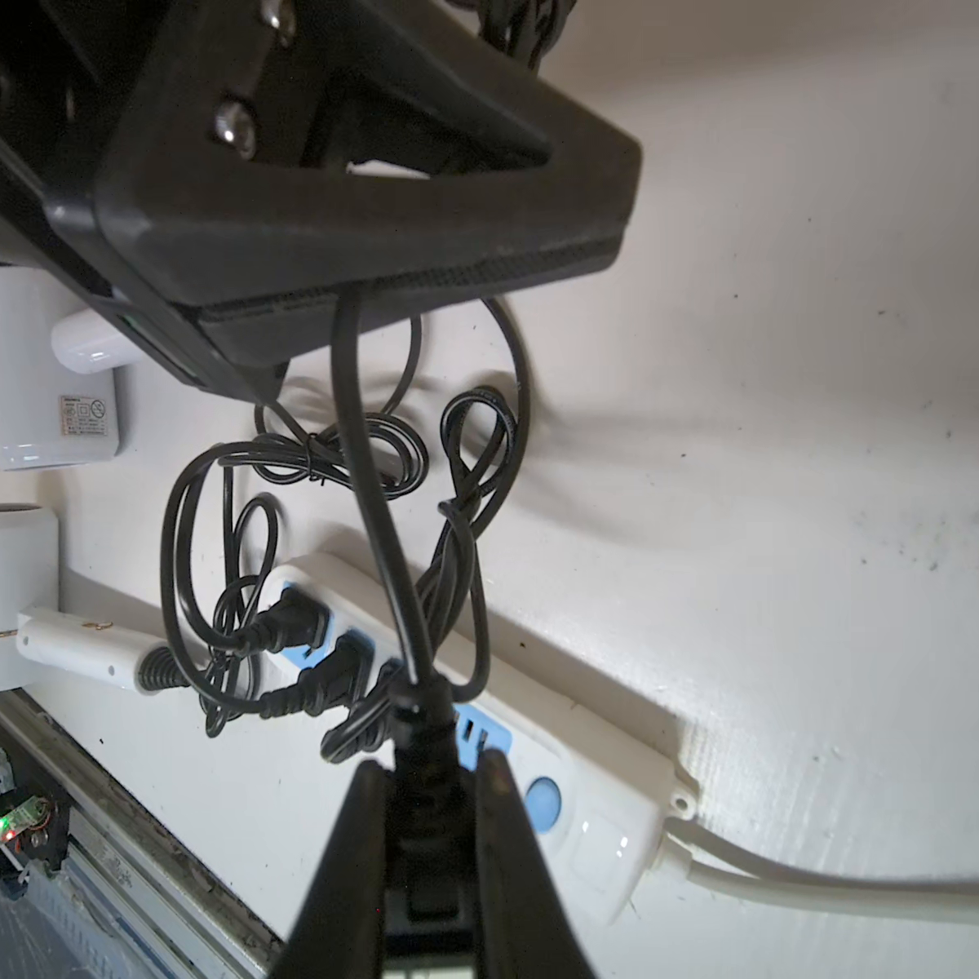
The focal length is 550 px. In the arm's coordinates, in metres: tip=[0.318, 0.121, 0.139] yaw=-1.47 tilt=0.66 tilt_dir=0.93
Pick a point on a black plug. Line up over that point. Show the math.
Black plug: pixel (424, 789)
Spot straight below the gripper: (422, 793)
Error right in the picture ≈ 0.003 m
Error up in the picture ≈ 0.004 m
Picture right, in the arm's axes = (cos(yaw), sin(yaw)) = (cos(-1.47), sin(-1.47)) = (0.101, -0.995)
Picture up, in the arm's axes = (-sin(yaw), cos(yaw)) = (0.995, 0.101)
Move = error right × picture right + error up × picture up = 0.003 × (0.101, -0.995) + 0.004 × (0.995, 0.101) = (0.004, -0.003) m
New position = tip + move = (0.318, 0.121) + (0.004, -0.003) = (0.322, 0.118) m
Length of the move = √(0.004² + (-0.003)²) = 0.005 m
Lined up to begin with (within 0.02 m)? 0.005 < 0.02, so yes
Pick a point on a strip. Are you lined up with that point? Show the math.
Strip: pixel (582, 814)
Spot straight below the gripper: (422, 793)
Error right in the picture ≈ 0.002 m
Error up in the picture ≈ -0.060 m
Picture right, in the arm's axes = (cos(yaw), sin(yaw)) = (cos(-1.47), sin(-1.47)) = (0.101, -0.995)
Picture up, in the arm's axes = (-sin(yaw), cos(yaw)) = (0.995, 0.101)
Move = error right × picture right + error up × picture up = 0.002 × (0.101, -0.995) + (-0.060) × (0.995, 0.101) = (-0.059, -0.008) m
New position = tip + move = (0.318, 0.121) + (-0.059, -0.008) = (0.259, 0.113) m
Length of the move = √((-0.059)² + (-0.008)²) = 0.060 m
Lined up (within 0.02 m)? 0.060 ≥ 0.02, so no
